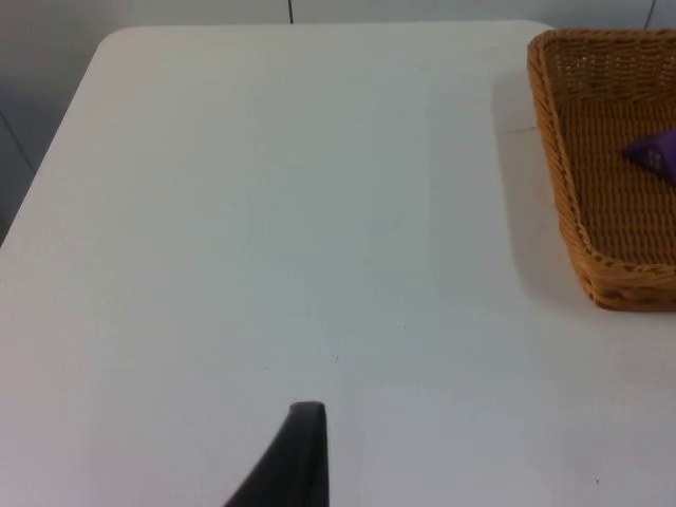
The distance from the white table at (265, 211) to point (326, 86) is 18.8 cm.
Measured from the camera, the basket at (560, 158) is 50.0 cm away.
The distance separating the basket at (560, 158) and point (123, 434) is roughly 37.2 cm.
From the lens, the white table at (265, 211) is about 55.6 cm away.
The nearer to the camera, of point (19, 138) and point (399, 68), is point (399, 68).
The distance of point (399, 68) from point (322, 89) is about 8.8 cm.
